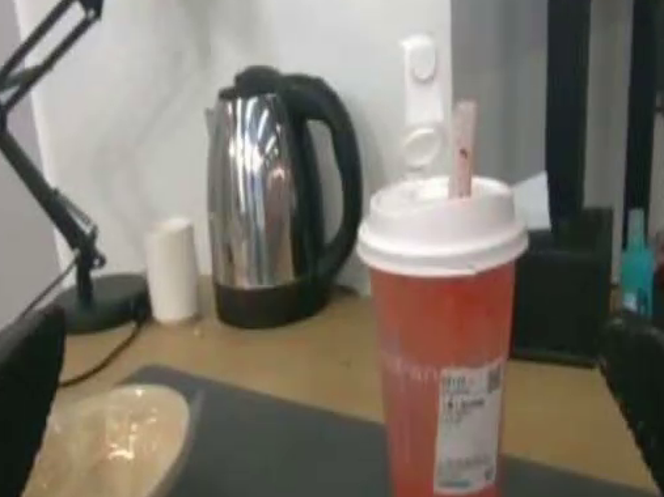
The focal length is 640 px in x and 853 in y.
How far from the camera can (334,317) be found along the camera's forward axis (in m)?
0.816

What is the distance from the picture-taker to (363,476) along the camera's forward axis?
50.6 cm

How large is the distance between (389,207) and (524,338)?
14.32 inches

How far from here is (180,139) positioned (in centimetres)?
101.8

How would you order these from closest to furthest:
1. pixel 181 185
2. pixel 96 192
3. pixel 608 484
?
pixel 608 484 < pixel 181 185 < pixel 96 192

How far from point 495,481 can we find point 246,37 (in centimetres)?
66.8

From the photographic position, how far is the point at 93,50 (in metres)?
1.081

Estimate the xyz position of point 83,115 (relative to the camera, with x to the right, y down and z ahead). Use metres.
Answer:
(-0.452, -0.181, 1.134)

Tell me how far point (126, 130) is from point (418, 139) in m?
0.833

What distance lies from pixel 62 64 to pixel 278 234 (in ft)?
1.960

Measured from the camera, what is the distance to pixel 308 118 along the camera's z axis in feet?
2.580

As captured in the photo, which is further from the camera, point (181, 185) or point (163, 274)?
point (181, 185)

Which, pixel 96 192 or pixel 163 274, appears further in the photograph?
pixel 96 192

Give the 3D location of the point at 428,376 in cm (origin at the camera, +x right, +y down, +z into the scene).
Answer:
(5.0, 5.0, 33.1)

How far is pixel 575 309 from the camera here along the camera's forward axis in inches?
24.60

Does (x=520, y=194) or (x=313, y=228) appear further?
(x=313, y=228)

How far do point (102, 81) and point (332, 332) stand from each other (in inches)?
22.95

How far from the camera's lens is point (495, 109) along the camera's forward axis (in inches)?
33.15

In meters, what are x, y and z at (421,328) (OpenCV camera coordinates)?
(0.044, 0.031, 0.325)

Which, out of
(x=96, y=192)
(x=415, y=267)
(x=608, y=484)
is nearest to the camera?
(x=415, y=267)

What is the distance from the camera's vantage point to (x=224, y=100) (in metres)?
0.783

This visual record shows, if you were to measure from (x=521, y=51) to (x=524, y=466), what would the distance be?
510 millimetres

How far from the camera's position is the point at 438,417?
0.337 meters
